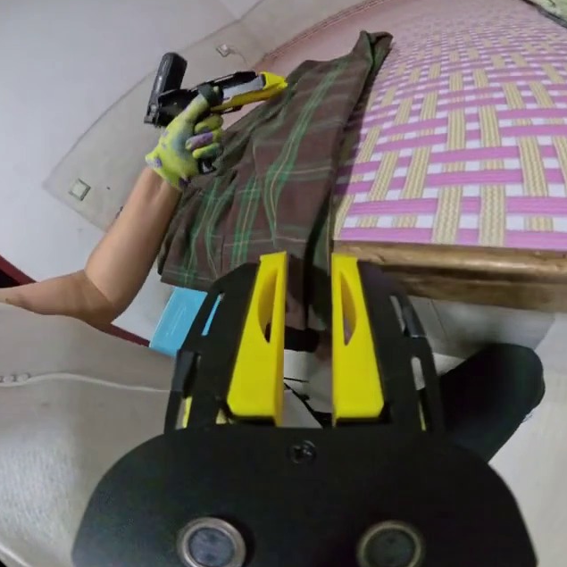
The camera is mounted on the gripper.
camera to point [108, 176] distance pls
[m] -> 1.195 m
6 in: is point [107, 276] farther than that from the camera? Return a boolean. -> True
